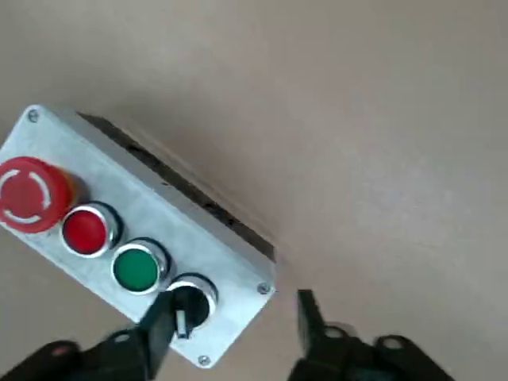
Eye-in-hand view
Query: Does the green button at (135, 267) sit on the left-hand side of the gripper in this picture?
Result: Yes.
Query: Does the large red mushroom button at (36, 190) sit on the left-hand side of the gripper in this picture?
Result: Yes.
